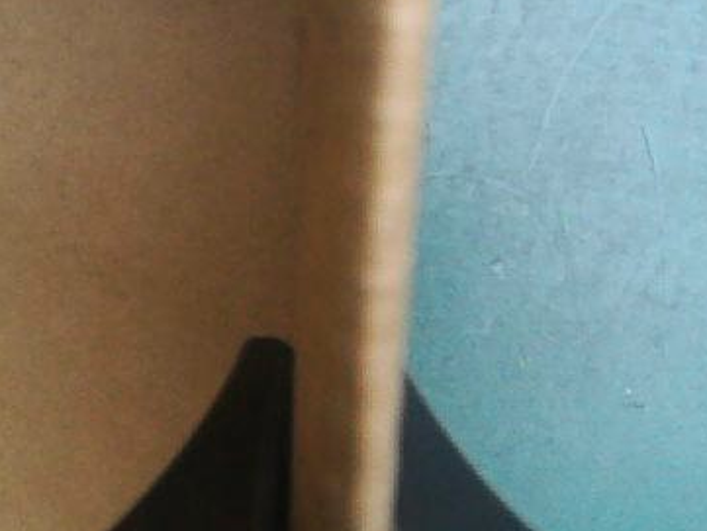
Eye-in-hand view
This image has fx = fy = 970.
- Looking at this photo, what's the depth of the spot at (592, 277)? I need it in cm. Use a full sentence.
- The depth at the spot at (592, 277) is 24.5 centimeters.
- What's the camera depth reading for the spot at (606, 102)? I need it in cm. Use a full sentence.
- The distance between the lens and the spot at (606, 102) is 23.8 centimeters.
- How far is it from the spot at (582, 418) over to the spot at (606, 102)? I need it in cm. Use a full sentence.
- The distance separating the spot at (582, 418) and the spot at (606, 102) is roughly 7.9 centimeters.
- If I drew a straight line from the spot at (525, 326) to the spot at (606, 255), how long would it be? I need it in cm. Use a full sentence.
- As the crow flies, the spot at (525, 326) to the spot at (606, 255) is 2.6 centimeters.
- depth of the spot at (606, 255)
I need it in cm. Use a full sentence.
- The range from the camera to the spot at (606, 255) is 24.4 centimeters.
- Tell me the distance between the camera and the spot at (525, 326). I need it in cm. Use a full sentence.
- The camera is separated from the spot at (525, 326) by 24.7 centimeters.
- Measure the straight-line distance from the spot at (592, 277) to the spot at (469, 435). I need it in cm. Use a full sentence.
- The spot at (592, 277) and the spot at (469, 435) sit about 5.0 centimeters from each other.
